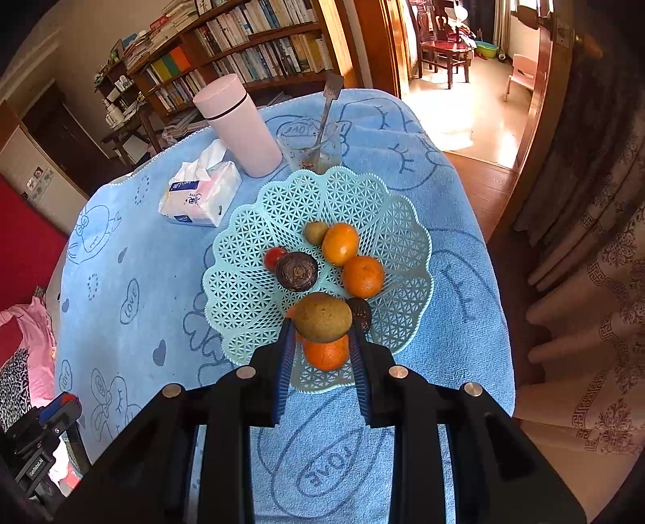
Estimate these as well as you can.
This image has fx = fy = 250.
> Compare the true physical dimensions of the pink cup and the brown-green fruit at pixel (321, 317). Which is smaller?
the brown-green fruit
> Express, in the camera's frame, the shift needed to bring the brown-green fruit at pixel (321, 317) to the location of the red tomato at pixel (274, 253): left/right, up/down, forward/back.
left: 1.9 inches / up: 1.4 inches / forward: 5.9 inches
> Which 3D move takes the pink cup at pixel (225, 102) to the pale turquoise lattice basket at pixel (247, 306), stated as camera left/right, up/down and forward/back distances?
right: 1.4 inches / down: 9.2 inches / forward: 0.7 inches
